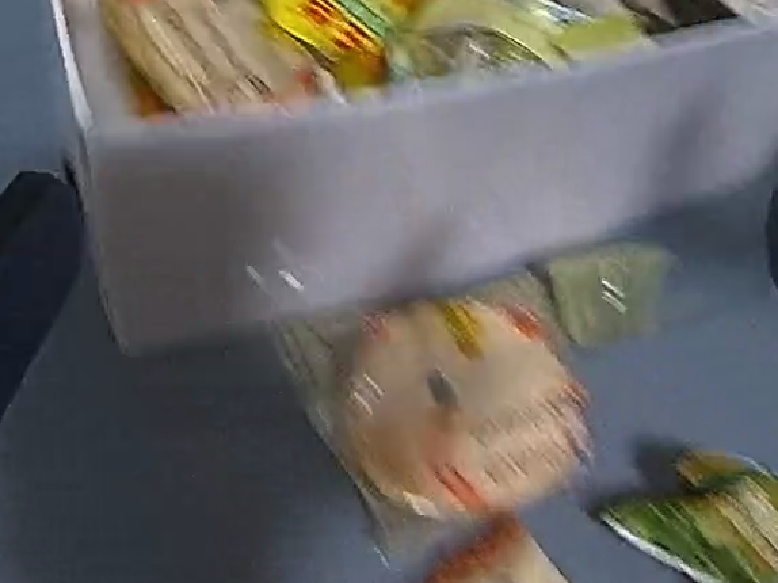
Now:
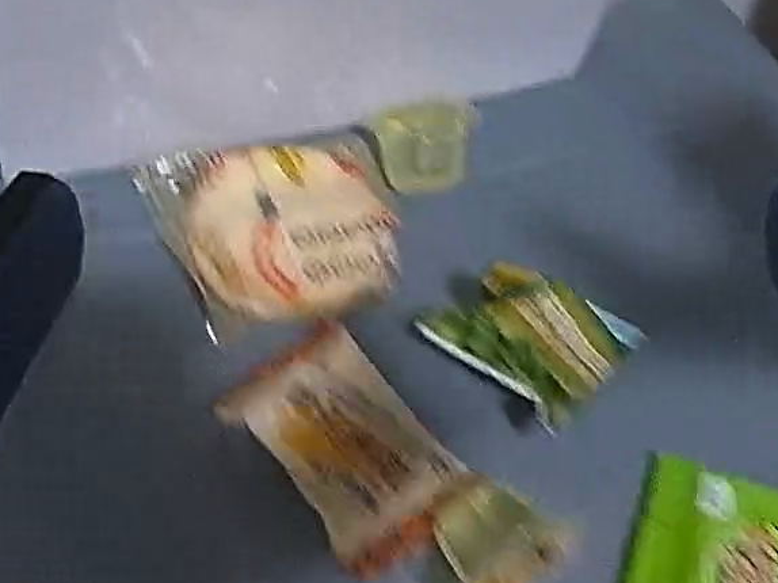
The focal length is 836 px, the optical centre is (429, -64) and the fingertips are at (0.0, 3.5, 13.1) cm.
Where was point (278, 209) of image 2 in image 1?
[453, 393]
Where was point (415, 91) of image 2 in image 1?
[597, 220]
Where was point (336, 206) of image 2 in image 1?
[518, 384]
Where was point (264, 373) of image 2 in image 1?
out of view
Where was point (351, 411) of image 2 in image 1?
out of view
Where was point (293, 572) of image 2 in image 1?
out of view
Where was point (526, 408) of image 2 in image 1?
out of view
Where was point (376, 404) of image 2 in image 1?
out of view
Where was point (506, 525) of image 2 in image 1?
out of view
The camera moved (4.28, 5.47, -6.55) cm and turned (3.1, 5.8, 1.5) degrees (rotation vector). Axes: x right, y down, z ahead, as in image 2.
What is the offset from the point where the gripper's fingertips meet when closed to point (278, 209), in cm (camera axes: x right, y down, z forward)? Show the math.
In image 1: (453, 393)
Lens distortion: too large to triangulate
Depth by eye ≈ 28.9 cm
Right of the camera ≈ -5.5 cm
Down from the camera ≈ 9.9 cm
Offset = (right, down, depth) - fingertips = (-5.5, 9.9, 28.9) - (0.0, 3.5, 13.1) = (-5.5, 6.4, 15.8) cm
Would the fingertips close on that exact spot? no
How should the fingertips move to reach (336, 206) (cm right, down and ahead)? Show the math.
In image 1: (518, 384)
Lens distortion: too large to triangulate
Depth by eye ≈ 29.7 cm
Right of the camera ≈ -3.4 cm
Down from the camera ≈ 10.0 cm
Offset = (right, down, depth) - fingertips = (-3.4, 10.0, 29.7) - (0.0, 3.5, 13.1) = (-3.4, 6.5, 16.6) cm
Would the fingertips close on that exact spot? no
